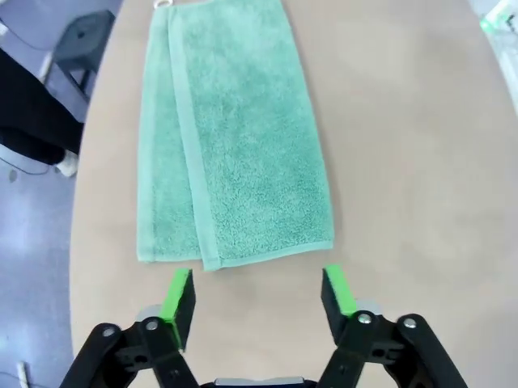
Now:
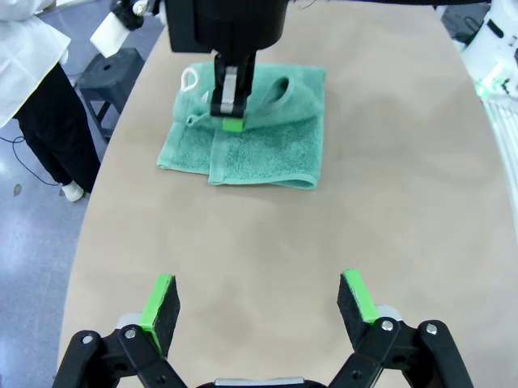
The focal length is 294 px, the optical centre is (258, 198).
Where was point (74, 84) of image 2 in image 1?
[50, 58]
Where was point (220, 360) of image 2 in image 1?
[233, 352]
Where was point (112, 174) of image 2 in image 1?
[91, 163]
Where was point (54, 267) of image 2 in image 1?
[61, 246]
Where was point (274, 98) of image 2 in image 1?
moved
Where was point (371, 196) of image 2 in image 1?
[380, 157]
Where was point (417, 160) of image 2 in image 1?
[428, 112]
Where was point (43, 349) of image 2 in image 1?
[63, 330]
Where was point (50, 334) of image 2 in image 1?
[68, 314]
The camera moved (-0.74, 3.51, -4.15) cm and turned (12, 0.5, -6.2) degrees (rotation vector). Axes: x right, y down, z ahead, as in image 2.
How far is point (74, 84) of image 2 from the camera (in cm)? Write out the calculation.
In image 1: (50, 58)
Lens distortion: too large to triangulate
Depth ~ 166.1 cm
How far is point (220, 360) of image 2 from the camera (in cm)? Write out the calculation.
In image 1: (233, 352)
Lens distortion: too large to triangulate
Depth ~ 26.6 cm
